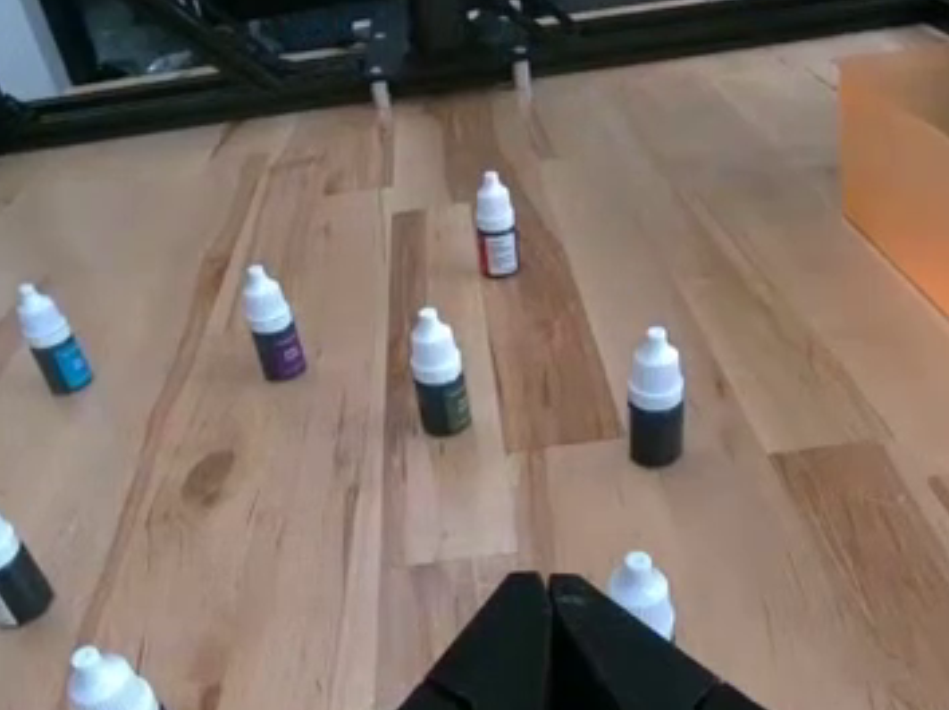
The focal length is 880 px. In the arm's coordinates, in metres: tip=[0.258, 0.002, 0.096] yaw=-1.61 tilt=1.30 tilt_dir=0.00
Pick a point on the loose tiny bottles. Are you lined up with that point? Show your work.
Loose tiny bottles: pixel (435, 371)
Going straight down, the gripper lands: below the image
Offset right in the image: about -0.029 m
Offset up in the image: about 0.190 m
Image right, in the arm's axes = (cos(yaw), sin(yaw)) = (cos(-1.61), sin(-1.61)) = (-0.039, -0.999)
Image up, in the arm's axes = (-sin(yaw), cos(yaw)) = (0.999, -0.039)
Move = offset right * image right + offset up * image up = -0.029 * (-0.039, -0.999) + 0.190 * (0.999, -0.039) = (0.191, 0.022) m
Goal = tip + move = (0.258, 0.002) + (0.191, 0.022) = (0.449, 0.024) m
Distance to move = sqrt(0.191^2 + 0.022^2) = 0.192 m
Lined up (within 0.02 m)? 0.192 >= 0.02, so no
